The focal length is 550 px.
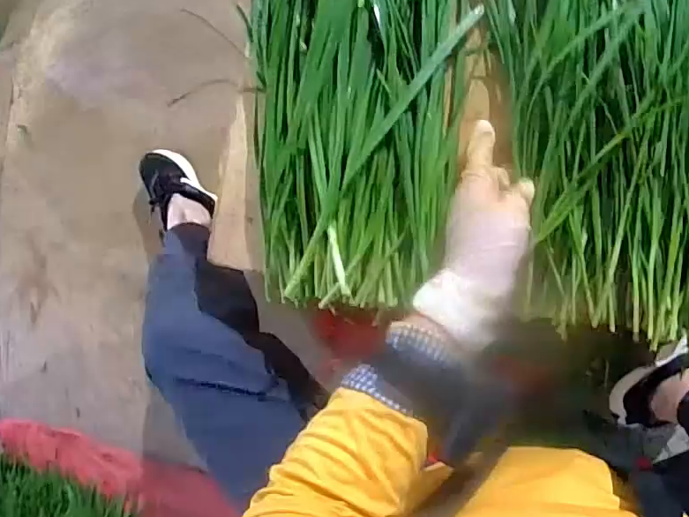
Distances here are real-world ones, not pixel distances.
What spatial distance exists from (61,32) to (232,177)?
93.0 cm

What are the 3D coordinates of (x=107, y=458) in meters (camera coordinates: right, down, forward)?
(-0.510, 0.412, 0.991)

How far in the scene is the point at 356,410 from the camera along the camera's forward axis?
34.2 cm

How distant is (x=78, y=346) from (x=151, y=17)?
0.682 m

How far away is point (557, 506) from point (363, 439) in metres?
0.134

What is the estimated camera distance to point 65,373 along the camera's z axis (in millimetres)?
1018

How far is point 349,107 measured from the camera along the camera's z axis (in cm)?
45.2

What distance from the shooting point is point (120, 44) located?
1.050 m

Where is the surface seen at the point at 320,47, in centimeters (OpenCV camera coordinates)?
(-2.8, -18.6, 46.6)

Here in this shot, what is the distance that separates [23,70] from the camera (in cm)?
112.2

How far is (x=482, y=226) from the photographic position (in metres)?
0.372

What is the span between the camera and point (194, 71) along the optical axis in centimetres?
98.3

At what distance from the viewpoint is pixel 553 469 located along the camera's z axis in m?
0.362

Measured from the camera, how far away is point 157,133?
97.9cm

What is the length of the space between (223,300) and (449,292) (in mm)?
338

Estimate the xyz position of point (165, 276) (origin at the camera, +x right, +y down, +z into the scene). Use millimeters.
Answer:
(-219, 27, 636)

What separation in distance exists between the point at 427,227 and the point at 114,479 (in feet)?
3.000
